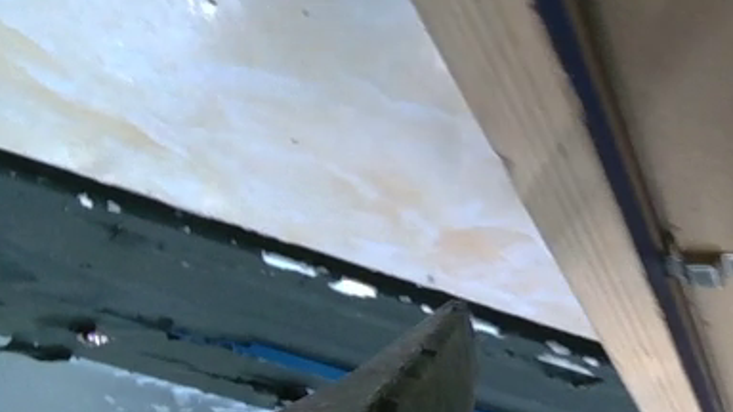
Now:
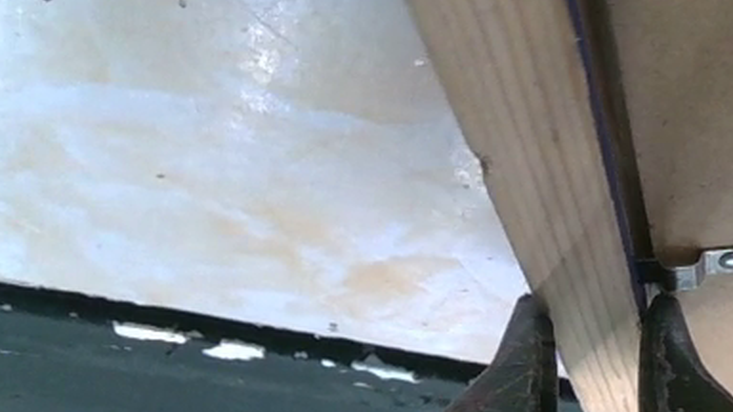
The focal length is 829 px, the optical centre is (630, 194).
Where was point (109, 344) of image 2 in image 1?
[259, 269]
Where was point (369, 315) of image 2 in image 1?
[460, 273]
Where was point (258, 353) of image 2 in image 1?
[371, 293]
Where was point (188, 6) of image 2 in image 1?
[309, 15]
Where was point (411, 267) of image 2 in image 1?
[491, 238]
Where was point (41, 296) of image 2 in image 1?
[211, 225]
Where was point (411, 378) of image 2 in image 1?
[496, 333]
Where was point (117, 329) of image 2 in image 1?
[265, 257]
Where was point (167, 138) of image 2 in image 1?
[298, 112]
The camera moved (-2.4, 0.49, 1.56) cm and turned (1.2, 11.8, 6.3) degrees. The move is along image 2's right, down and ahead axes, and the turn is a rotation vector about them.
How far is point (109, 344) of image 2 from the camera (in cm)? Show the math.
In image 1: (259, 269)
Lens distortion: small
Corrected for the turn = (259, 269) rotated by (-1.2, -11.8, -6.3) degrees = (42, 353)
Parallax in x = 42 - 109 = -67 px
Pixels from centre = 42 - 630 = -588 px
Depth = (focal length × move right - pixels from centre × move ahead) / parallax = (829 × (-2.4) - (-588) × 1.56) / (-67) = (-1989.6 - (-917.28)) / (-67) = -1072.32 / (-67) = 16.0 cm
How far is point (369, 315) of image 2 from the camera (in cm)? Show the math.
In image 1: (460, 273)
Lens distortion: small
Corrected for the turn = (460, 273) rotated by (-1.2, -11.8, -6.3) degrees = (283, 326)
Parallax in x = 283 - 369 = -86 px
Pixels from centre = 283 - 630 = -347 px
Depth = (focal length × move right - pixels from centre × move ahead) / parallax = (829 × (-2.4) - (-347) × 1.56) / (-86) = (-1989.6 - (-541.32)) / (-86) = -1448.28 / (-86) = 16.8 cm
